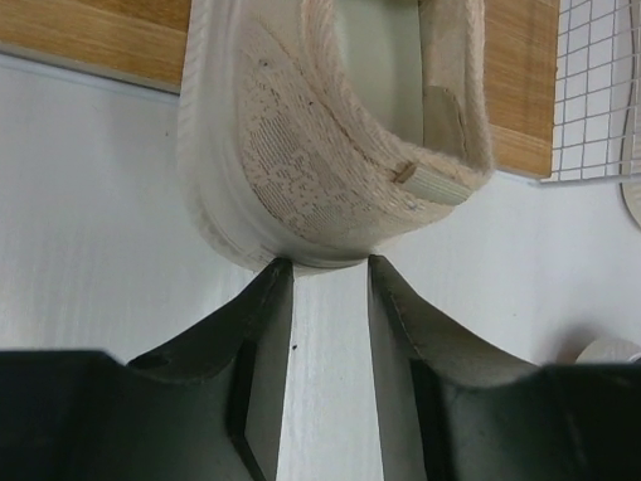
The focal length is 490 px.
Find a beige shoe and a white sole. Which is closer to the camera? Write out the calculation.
Beige shoe: pixel (297, 173), depth ≈ 12.4 cm
White sole: pixel (233, 220), depth ≈ 14.9 cm
Compare the depths: 12.4 < 14.9
Answer: beige shoe
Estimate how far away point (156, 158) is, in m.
0.182
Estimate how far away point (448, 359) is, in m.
0.072
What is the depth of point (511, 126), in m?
0.251
